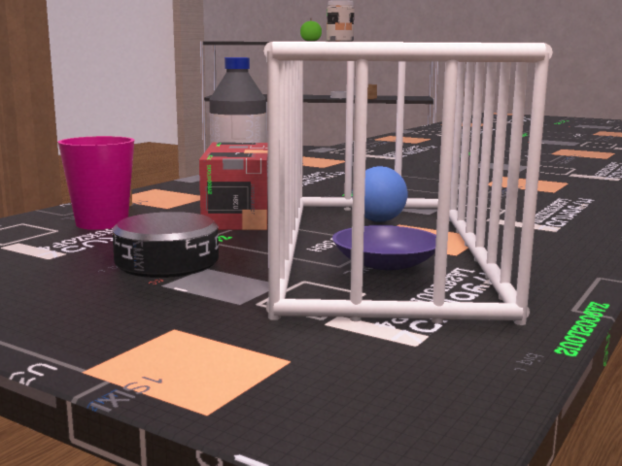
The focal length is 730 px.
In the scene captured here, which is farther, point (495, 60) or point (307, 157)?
point (307, 157)

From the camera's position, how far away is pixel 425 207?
2.620 ft

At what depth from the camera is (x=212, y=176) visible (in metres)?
0.699

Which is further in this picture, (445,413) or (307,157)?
(307,157)

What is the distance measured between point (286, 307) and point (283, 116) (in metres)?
0.130

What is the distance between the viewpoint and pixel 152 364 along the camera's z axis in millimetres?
414

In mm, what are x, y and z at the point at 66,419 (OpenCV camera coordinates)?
(-127, 97, 379)

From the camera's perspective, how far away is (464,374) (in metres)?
0.405

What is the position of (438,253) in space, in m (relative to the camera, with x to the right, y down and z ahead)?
(0.082, 0.013, 0.467)

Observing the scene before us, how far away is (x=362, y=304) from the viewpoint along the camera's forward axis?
0.477m

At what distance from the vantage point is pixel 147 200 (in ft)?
2.775

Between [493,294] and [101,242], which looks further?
[101,242]

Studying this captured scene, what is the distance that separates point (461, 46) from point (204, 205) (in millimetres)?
344

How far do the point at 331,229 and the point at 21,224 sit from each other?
1.019 ft

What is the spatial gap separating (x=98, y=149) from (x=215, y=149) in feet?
0.405

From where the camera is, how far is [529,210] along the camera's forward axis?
0.458 metres

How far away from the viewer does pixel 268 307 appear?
484 mm

